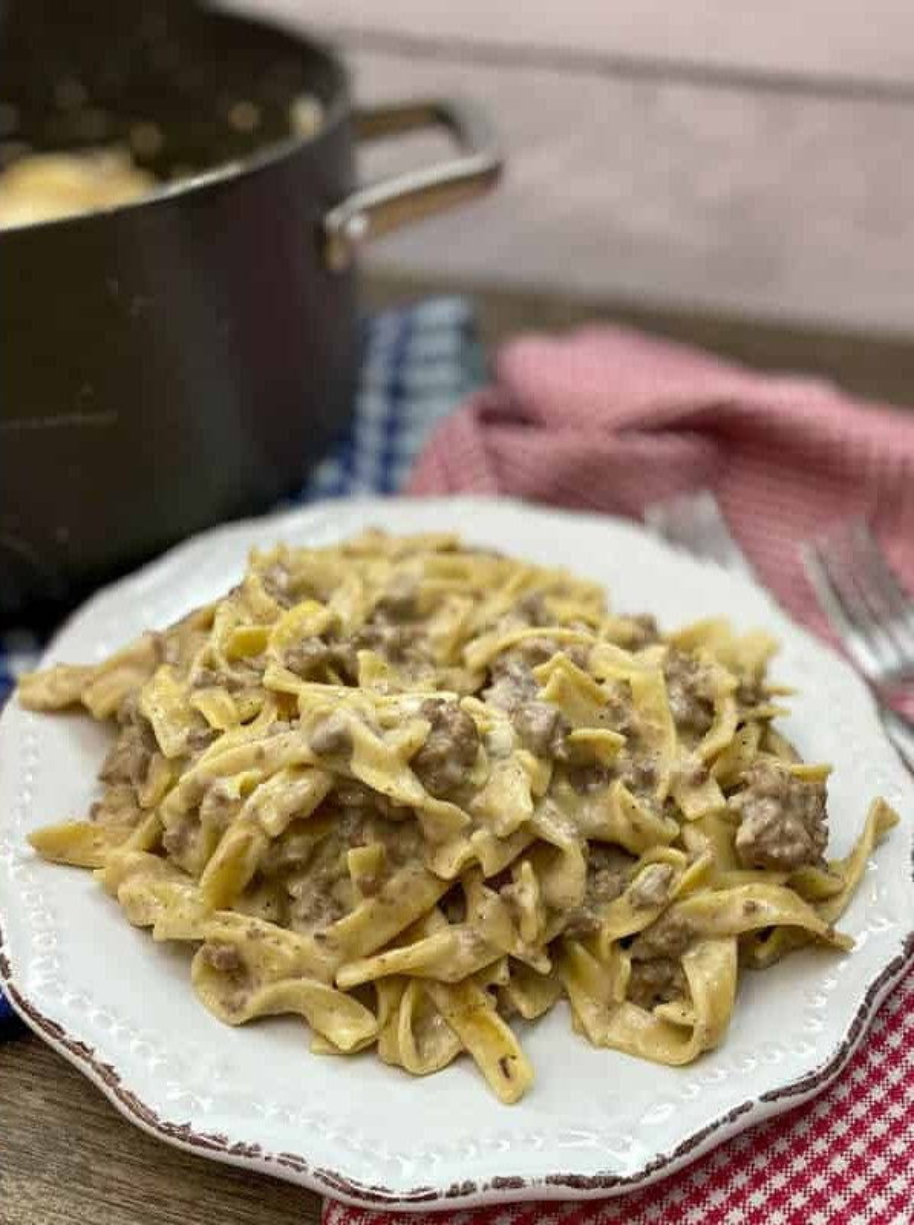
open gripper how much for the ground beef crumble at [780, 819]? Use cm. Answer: That'd be about 2.2 centimetres.
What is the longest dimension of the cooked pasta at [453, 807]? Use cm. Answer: Roughly 20.7 centimetres at its longest.
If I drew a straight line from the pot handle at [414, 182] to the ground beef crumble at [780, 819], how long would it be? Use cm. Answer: I get 25.3 centimetres.
